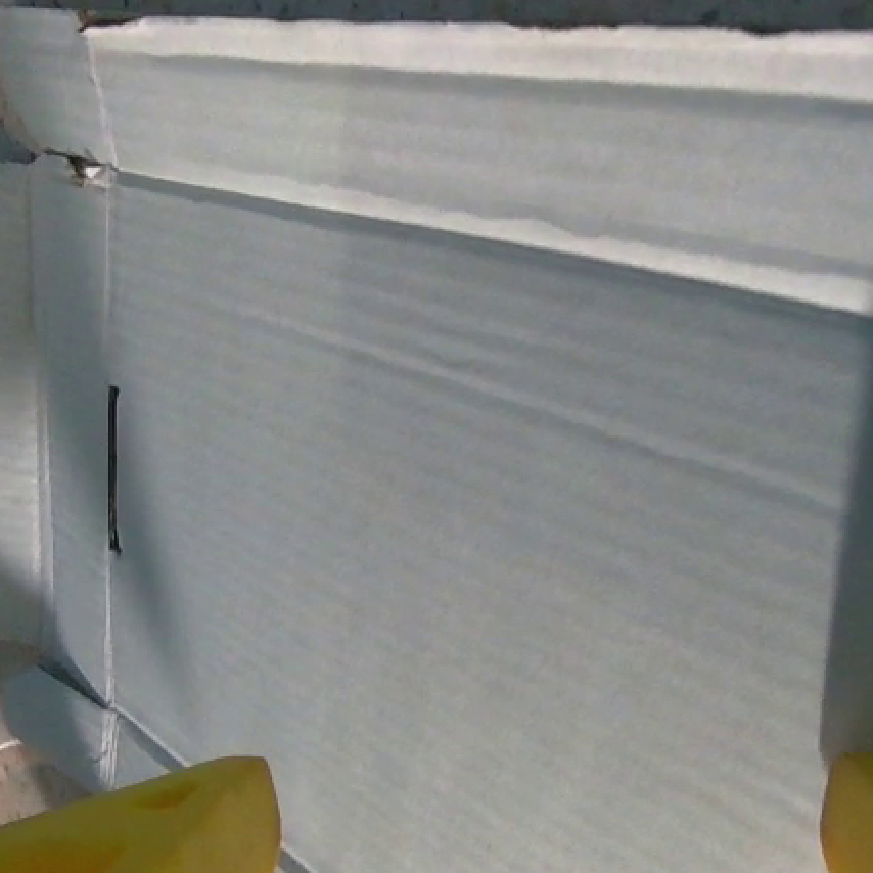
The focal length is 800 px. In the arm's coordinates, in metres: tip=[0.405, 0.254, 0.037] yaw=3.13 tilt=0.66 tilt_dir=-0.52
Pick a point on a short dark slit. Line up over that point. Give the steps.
Short dark slit: pixel (113, 485)
Where the gripper would land: (644, 721)
Error right in the picture ≈ -0.139 m
Error up in the picture ≈ 0.023 m
Picture right, in the arm's axes = (cos(yaw), sin(yaw)) = (cos(3.13), sin(3.13)) = (-1.000, 0.012)
Picture up, in the arm's axes = (-sin(yaw), cos(yaw)) = (-0.012, -1.000)
Move = error right × picture right + error up × picture up = -0.139 × (-1.000, 0.012) + 0.023 × (-0.012, -1.000) = (0.139, -0.025) m
New position = tip + move = (0.405, 0.254) + (0.139, -0.025) = (0.544, 0.229) m
Distance to move = √(0.139² + (-0.025)²) = 0.141 m
Lined up already (within 0.02 m)? 0.141 ≥ 0.02, so no
